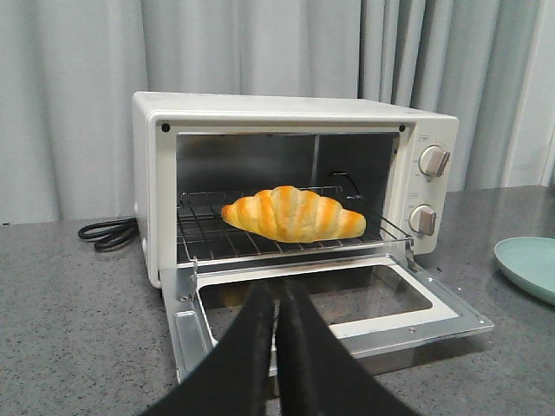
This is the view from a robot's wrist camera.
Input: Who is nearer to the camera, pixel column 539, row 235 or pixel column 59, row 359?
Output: Pixel column 59, row 359, I think.
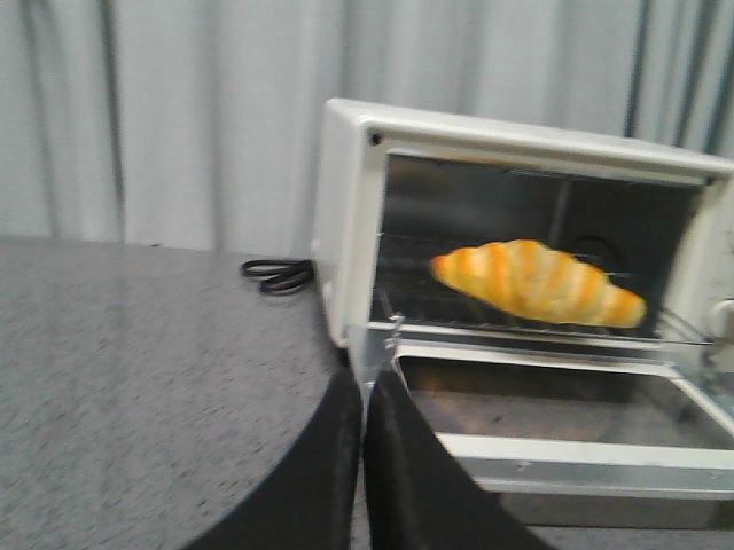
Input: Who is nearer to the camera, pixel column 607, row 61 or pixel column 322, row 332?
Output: Pixel column 322, row 332, I think.
